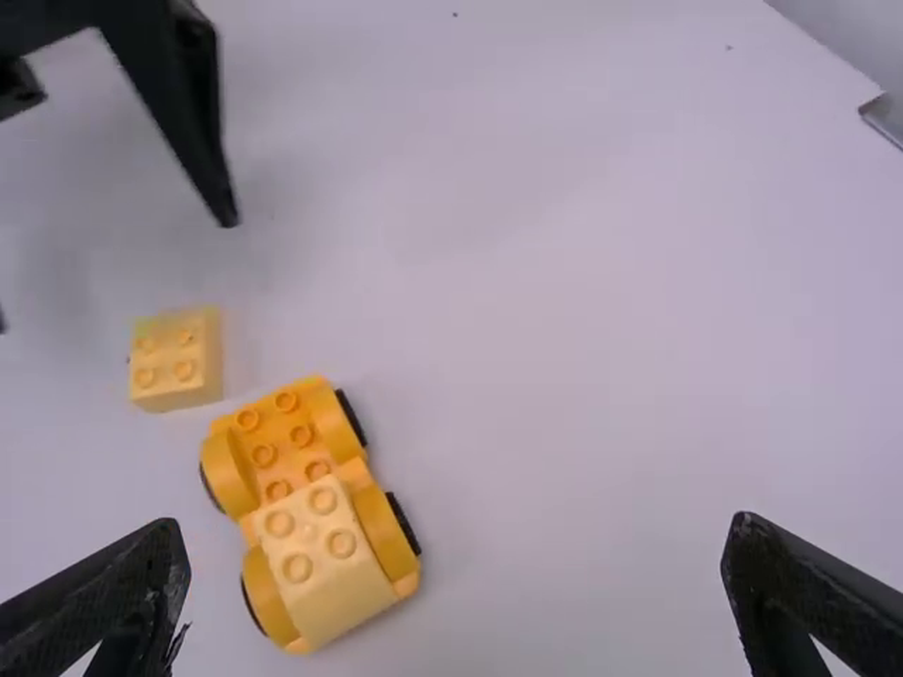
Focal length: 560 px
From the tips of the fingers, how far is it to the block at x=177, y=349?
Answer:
About 189 millimetres
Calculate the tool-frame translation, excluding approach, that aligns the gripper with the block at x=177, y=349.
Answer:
120 millimetres to the left, then 32 millimetres down
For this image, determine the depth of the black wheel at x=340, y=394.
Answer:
About 225 millimetres
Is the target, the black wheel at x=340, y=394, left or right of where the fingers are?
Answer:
Left
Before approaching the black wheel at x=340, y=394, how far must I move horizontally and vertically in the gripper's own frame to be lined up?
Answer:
47 millimetres to the left, then 44 millimetres down
